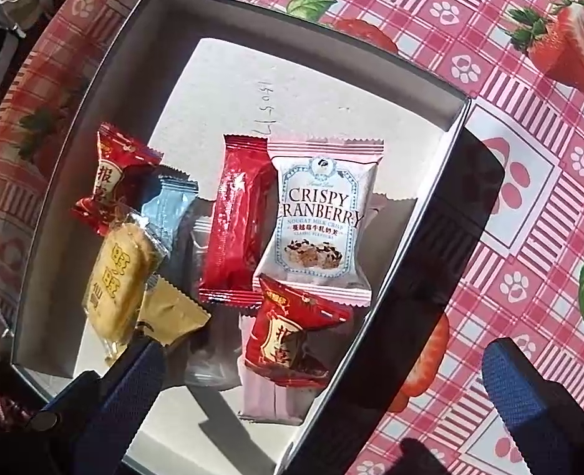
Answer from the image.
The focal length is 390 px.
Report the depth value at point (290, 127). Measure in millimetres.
236 mm
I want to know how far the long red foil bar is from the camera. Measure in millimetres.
216 mm
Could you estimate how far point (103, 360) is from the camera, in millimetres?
258 mm
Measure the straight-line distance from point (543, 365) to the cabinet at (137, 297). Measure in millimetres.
not in frame
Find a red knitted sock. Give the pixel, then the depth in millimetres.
not found
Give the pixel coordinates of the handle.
not in view
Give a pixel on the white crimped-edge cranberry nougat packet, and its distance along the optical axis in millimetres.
(322, 224), 193 mm
